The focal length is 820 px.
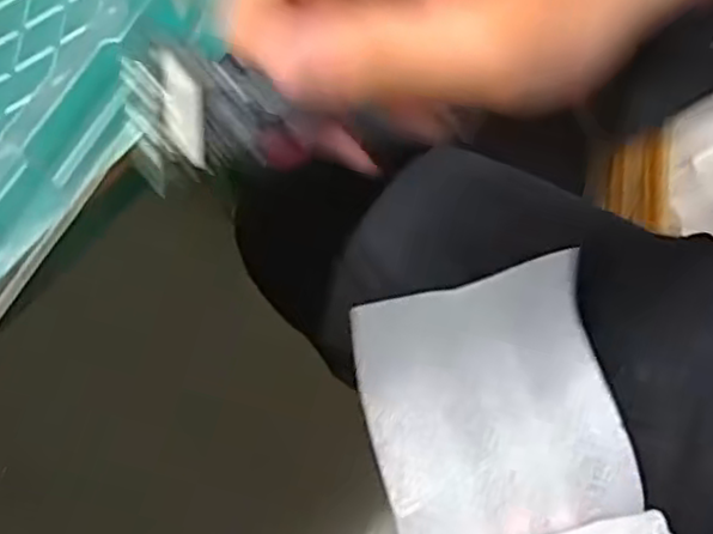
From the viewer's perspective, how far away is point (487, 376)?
0.376m

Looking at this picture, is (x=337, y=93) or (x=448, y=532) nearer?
(x=337, y=93)

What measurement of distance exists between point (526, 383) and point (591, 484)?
0.175 feet

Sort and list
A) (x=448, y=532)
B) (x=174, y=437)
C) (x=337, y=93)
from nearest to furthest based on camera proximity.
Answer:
(x=337, y=93)
(x=448, y=532)
(x=174, y=437)

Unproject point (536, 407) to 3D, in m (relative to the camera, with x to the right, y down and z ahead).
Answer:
(0.084, 0.065, 0.374)

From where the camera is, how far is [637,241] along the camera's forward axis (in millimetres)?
462

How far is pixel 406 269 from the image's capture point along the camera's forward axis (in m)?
0.474

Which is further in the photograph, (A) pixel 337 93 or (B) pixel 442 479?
(B) pixel 442 479

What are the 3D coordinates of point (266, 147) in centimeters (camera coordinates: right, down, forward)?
(-2.5, -3.3, 22.8)

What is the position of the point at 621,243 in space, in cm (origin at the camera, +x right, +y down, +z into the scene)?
(14.9, -1.3, 45.8)

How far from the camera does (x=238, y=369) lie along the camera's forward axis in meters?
1.237

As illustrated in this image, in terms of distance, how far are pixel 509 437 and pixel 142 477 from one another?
0.864 m

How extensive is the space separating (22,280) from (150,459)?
2.997 feet

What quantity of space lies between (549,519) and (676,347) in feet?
0.414

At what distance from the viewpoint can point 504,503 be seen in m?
0.360

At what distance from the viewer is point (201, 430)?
118.3cm

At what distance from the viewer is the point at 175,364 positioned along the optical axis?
4.010ft

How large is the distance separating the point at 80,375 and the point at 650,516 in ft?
3.214

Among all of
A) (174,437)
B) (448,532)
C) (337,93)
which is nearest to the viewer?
(337,93)

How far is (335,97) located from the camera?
0.223 meters

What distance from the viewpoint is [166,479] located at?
3.704 ft

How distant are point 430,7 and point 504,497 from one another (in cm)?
22.6

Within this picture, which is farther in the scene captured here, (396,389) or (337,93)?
(396,389)
